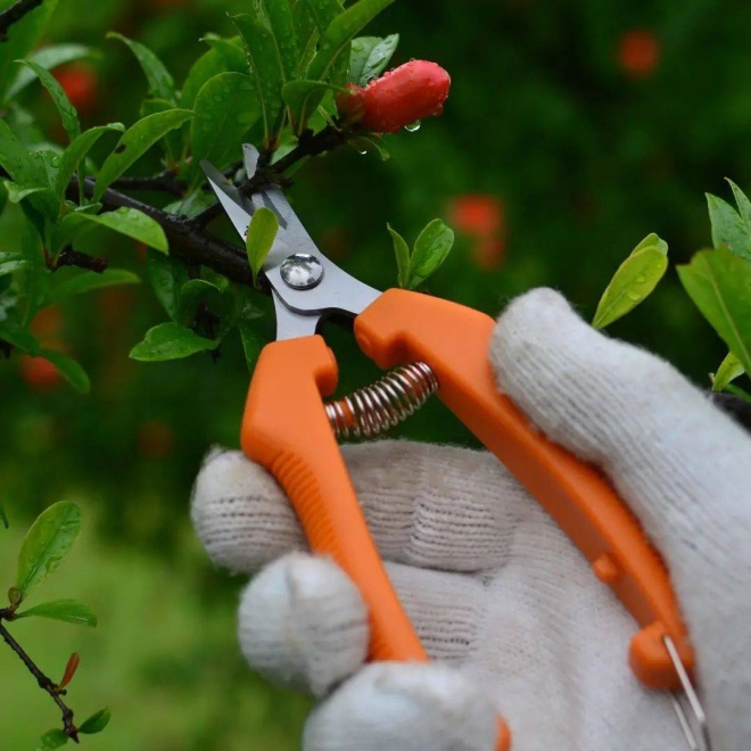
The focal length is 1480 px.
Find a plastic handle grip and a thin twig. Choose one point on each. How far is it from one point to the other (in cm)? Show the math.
Plastic handle grip: pixel (533, 463), depth ≈ 33.2 cm
Thin twig: pixel (282, 165), depth ≈ 35.8 cm
Difference across the image ≈ 9.1 cm
Depth difference = 35.8 - 33.2 = 2.6 cm
Distance = √(difference across the image² + depth difference²) = √(9.1² + 2.6²) = 9.5 cm
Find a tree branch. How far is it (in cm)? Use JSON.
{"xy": [181, 236], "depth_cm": 36.0}
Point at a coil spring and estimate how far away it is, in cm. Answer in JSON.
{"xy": [382, 402], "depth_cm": 33.6}
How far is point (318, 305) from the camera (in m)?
0.35
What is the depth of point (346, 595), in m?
0.30
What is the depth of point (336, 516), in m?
0.32
